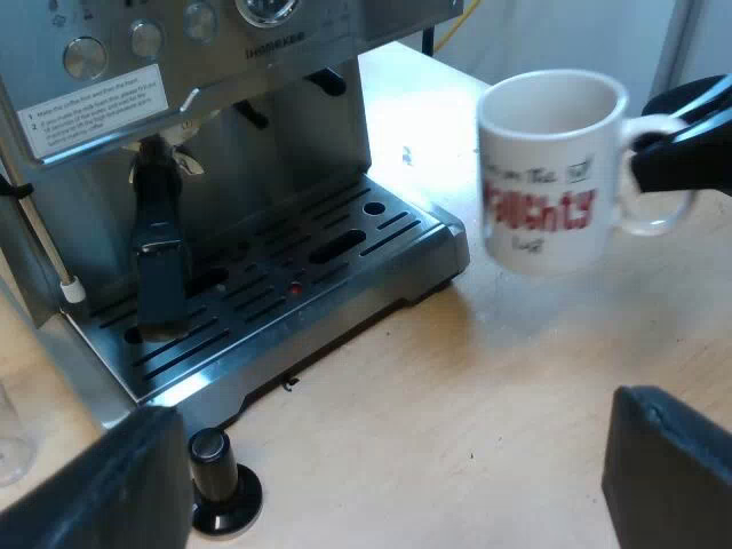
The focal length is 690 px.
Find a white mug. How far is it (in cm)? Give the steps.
Location: (549, 170)
Endpoints: (581, 70), (591, 262)
Size in pixels = √((591 − 581)² + (262 − 70)²) = 192 px
Physical size ≈ 11.1 cm
Depth = focal length × physical size / size in pixels = 690 × 11.1 / 192 = 39.9 cm
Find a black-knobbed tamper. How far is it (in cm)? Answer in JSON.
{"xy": [217, 480], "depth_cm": 41.0}
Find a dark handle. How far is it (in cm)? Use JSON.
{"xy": [154, 263], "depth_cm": 32.9}
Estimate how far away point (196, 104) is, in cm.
36.2
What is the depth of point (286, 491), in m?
0.457
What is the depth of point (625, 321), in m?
0.573
